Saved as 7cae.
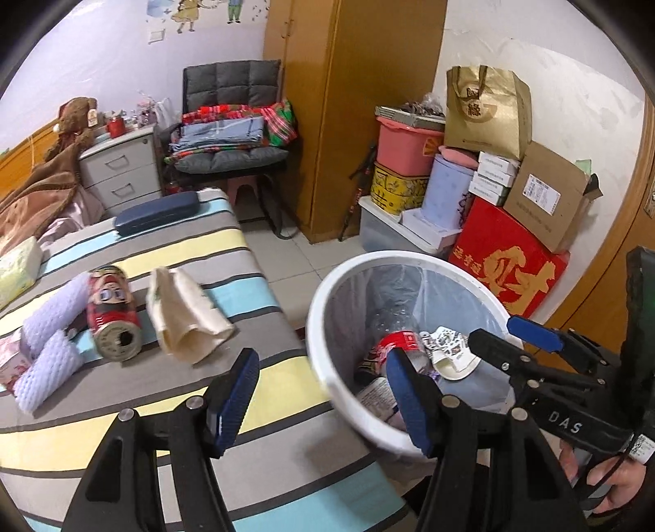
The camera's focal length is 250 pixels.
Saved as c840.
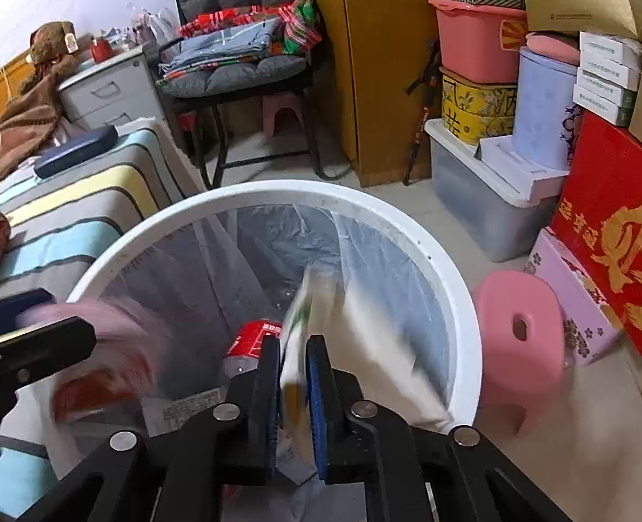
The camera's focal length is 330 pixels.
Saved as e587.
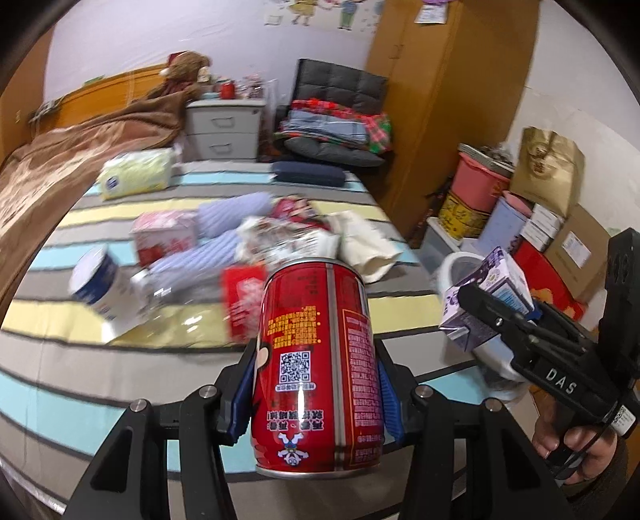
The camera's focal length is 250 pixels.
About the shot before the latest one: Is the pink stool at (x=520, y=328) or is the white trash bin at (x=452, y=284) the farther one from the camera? pink stool
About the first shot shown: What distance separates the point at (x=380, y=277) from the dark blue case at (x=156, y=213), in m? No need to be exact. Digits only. 0.33
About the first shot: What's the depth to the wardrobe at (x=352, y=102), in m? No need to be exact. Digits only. 0.72
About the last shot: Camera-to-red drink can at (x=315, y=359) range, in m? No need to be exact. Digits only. 0.08
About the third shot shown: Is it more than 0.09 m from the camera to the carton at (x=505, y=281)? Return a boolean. true
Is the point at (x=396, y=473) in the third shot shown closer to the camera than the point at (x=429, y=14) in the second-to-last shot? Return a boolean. true
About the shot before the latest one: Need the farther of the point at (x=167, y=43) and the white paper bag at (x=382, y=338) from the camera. point at (x=167, y=43)
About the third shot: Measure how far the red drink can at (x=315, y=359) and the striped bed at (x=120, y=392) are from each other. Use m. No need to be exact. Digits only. 0.17
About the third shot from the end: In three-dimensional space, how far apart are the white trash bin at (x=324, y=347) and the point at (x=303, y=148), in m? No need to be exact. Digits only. 0.91
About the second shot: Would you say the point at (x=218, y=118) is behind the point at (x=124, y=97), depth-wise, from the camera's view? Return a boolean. true
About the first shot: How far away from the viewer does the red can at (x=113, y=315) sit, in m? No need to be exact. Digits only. 0.14
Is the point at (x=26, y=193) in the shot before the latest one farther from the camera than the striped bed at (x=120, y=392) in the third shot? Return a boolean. true
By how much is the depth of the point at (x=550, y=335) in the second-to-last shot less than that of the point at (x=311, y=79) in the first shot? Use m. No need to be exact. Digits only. 0.22
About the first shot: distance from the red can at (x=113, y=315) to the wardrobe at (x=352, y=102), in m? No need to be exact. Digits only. 0.93
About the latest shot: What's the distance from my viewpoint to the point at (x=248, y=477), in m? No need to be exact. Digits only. 0.12
